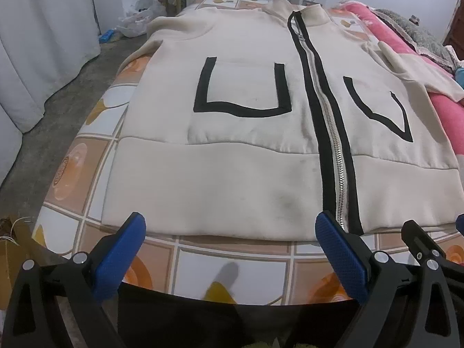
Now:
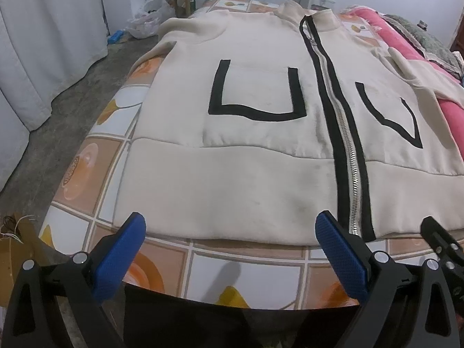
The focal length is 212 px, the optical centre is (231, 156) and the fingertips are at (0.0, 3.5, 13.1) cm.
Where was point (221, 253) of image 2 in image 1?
[207, 249]
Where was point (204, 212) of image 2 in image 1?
[191, 208]
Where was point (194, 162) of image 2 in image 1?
[181, 159]
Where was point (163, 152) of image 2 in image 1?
[149, 150]
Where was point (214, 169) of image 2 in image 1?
[199, 166]
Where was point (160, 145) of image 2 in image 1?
[146, 144]
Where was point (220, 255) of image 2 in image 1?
[206, 251]
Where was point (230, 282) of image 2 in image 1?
[217, 278]
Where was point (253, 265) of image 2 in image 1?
[240, 260]
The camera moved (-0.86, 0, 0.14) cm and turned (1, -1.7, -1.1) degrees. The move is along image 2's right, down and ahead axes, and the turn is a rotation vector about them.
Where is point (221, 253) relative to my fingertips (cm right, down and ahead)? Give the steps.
In image 1: (207, 249)
Lens distortion: too large to triangulate
Estimated depth: about 16.4 cm
Right of the camera: about -0.8 cm
Down from the camera: about 8.1 cm
Offset = (right, down, depth) - fingertips = (-0.8, 8.1, 16.4) - (0.0, 3.5, 13.1) = (-0.8, 4.6, 3.3) cm
If I closed now, would that point be between the fingertips? no
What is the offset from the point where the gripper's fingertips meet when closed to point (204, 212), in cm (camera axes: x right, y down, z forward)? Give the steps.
In image 1: (191, 208)
Lens distortion: small
Without the rotation = (191, 208) rotated by (-1, 1.7, 1.1) degrees = (196, 211)
Parallax in x = 196 - 204 = -8 px, too small to triangulate
Estimated depth: about 17.7 cm
Right of the camera = (x - centre x) * depth / focal length = (204 - 231) * 17.7 / 212 = -2.3 cm
Down from the camera = (y - centre y) * depth / focal length = (212 - 156) * 17.7 / 212 = 4.7 cm
Offset = (right, down, depth) - fingertips = (-2.3, 4.7, 17.7) - (0.0, 3.5, 13.1) = (-2.3, 1.2, 4.6) cm
If I closed now, would that point be between the fingertips? no
